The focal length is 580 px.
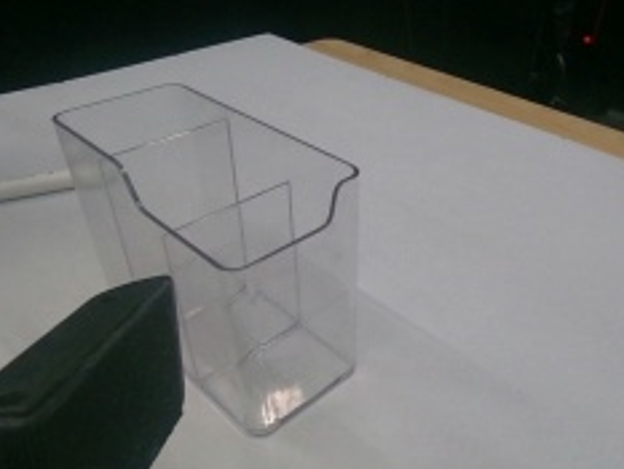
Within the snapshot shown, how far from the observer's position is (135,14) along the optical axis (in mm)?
841

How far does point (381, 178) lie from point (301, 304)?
0.223 metres

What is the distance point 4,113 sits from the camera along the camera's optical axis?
0.526 metres

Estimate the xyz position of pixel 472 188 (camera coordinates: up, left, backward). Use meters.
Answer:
(0.032, -0.114, -0.405)

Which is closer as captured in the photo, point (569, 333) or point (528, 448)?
point (528, 448)

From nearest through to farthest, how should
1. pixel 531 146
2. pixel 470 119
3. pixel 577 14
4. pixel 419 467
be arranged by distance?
pixel 419 467
pixel 531 146
pixel 470 119
pixel 577 14

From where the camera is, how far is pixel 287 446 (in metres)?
0.231

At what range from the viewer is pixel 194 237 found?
8.93 inches

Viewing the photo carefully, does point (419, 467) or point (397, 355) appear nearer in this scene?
point (419, 467)

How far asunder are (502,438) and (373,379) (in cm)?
6.1

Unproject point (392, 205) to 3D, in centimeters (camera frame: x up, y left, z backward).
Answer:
(1.9, -5.5, -38.9)

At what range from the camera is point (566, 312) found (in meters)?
0.293

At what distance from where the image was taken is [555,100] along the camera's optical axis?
83.04 inches

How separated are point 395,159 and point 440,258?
5.10 inches

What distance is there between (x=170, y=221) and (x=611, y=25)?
2.190 metres

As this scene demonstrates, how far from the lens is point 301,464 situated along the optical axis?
22.4 centimetres

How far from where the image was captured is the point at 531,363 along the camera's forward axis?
0.866 feet

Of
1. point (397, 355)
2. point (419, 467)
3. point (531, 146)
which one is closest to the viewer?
point (419, 467)

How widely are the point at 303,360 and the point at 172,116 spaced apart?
13.6 cm

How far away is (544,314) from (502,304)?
0.074ft

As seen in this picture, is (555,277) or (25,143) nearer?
(555,277)

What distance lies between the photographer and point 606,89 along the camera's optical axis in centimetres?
208.6

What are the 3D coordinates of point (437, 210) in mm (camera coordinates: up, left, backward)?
(16, -84, -381)
